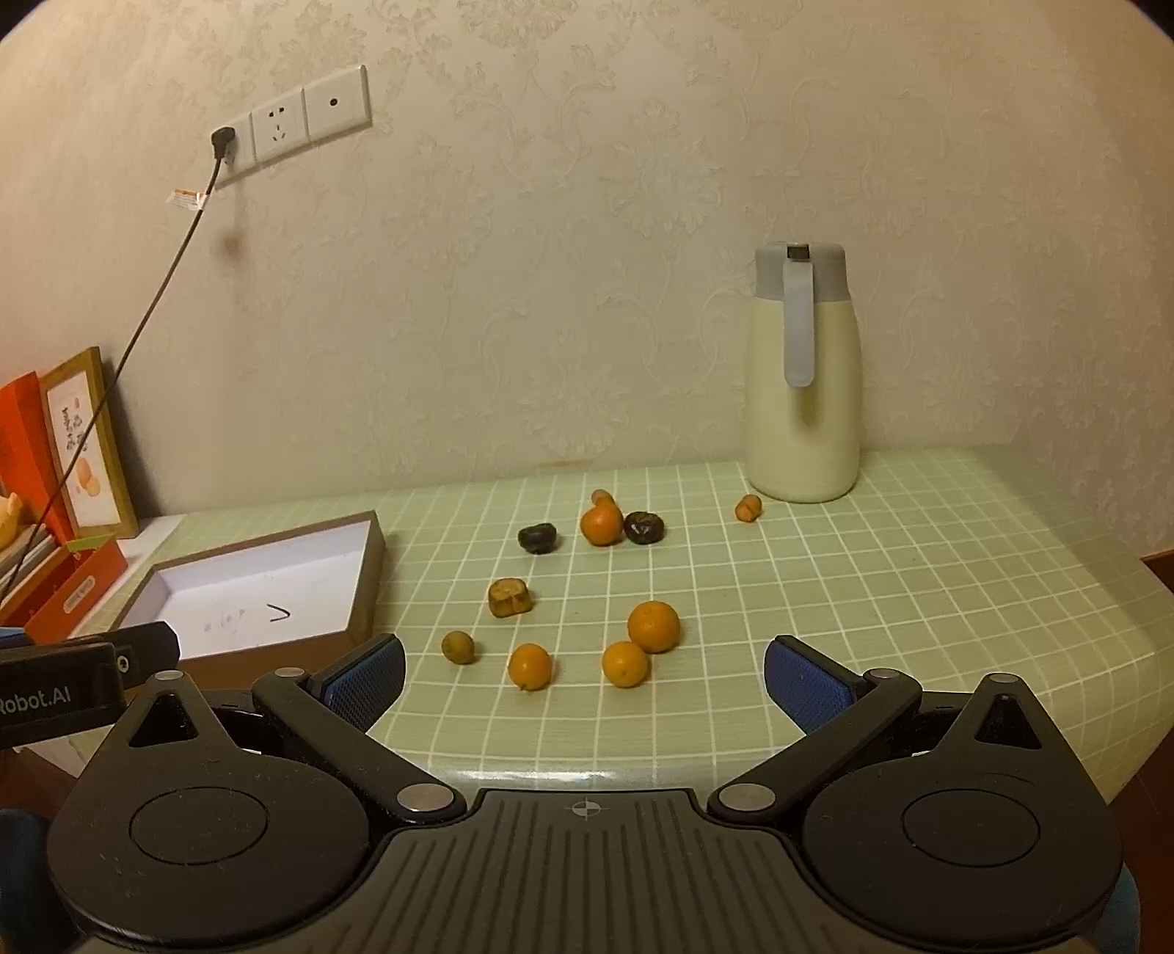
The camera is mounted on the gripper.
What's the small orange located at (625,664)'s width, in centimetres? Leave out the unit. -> 3.4
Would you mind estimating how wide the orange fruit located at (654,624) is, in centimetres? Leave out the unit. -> 3.8
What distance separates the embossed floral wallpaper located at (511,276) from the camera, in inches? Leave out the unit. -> 23.3
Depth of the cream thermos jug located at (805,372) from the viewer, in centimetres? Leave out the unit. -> 44.1
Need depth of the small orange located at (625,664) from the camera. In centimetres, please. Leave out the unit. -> 36.3
